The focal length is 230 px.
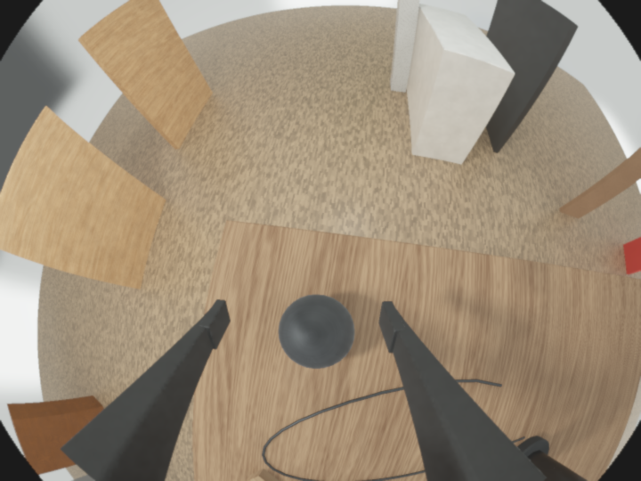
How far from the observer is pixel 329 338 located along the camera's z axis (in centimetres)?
15.8

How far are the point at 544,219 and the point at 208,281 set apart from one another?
219.0 centimetres

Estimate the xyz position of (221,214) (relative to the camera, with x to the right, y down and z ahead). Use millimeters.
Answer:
(-599, -158, 1283)

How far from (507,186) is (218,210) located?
73.61 inches

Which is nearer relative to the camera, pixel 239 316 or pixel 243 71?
pixel 239 316

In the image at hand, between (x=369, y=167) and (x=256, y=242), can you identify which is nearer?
(x=256, y=242)

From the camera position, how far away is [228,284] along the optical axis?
0.25 meters

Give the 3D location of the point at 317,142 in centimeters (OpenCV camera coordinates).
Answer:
(-2.0, -62.2, 135.2)

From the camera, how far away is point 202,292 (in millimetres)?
1153

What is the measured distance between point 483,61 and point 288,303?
3.526 ft

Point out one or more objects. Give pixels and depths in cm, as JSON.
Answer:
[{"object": "ball", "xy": [316, 331], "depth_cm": 15.8}]

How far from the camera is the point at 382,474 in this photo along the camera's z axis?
15.7 centimetres

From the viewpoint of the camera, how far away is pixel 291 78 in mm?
1616

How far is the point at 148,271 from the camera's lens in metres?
1.24

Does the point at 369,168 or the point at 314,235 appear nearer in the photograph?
the point at 314,235

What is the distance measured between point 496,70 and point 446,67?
22.6 centimetres

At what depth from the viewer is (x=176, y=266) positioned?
48.09 inches

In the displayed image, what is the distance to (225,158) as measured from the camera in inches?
55.72
